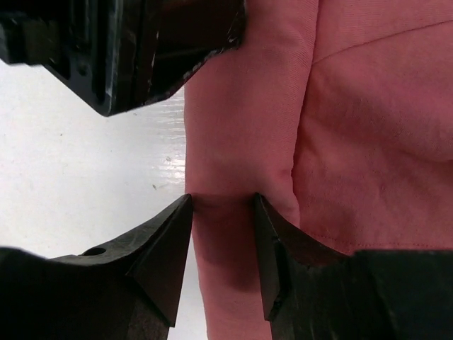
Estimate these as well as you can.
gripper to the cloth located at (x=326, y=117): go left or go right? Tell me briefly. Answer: It's right for the cloth located at (x=326, y=117).
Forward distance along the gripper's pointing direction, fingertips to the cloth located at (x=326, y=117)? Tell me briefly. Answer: Roughly 3 cm.
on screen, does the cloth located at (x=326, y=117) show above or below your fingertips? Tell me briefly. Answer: In the frame, the cloth located at (x=326, y=117) is above the fingertips.
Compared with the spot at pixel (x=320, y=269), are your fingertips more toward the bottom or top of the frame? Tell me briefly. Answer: The fingertips are nearer the top of the frame than the spot at pixel (x=320, y=269).
